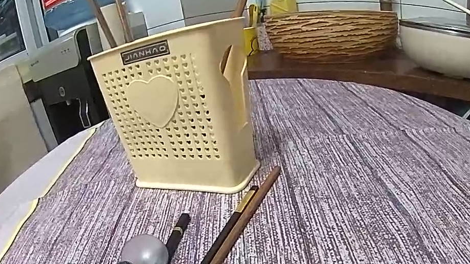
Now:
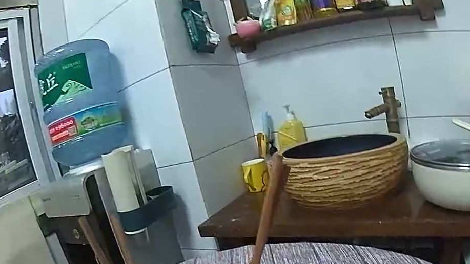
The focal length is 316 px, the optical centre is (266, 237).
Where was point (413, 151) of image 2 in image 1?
[403, 20]
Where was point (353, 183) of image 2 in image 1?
[341, 37]
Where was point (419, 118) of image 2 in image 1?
[412, 5]
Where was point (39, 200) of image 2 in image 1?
[27, 67]
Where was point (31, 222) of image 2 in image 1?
[16, 88]
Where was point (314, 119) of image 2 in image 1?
out of view
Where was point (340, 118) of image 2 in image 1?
out of view
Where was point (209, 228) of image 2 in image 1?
hidden
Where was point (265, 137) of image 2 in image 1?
[257, 8]
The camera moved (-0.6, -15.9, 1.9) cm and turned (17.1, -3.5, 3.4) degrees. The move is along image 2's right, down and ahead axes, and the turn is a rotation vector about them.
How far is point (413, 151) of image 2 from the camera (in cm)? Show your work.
Match in image 1: (403, 20)
Lens distortion: too large to triangulate
Depth by eye ≈ 69.0 cm
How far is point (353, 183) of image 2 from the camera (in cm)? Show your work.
Match in image 1: (341, 37)
Lens distortion: too large to triangulate
Depth by eye ≈ 71.4 cm
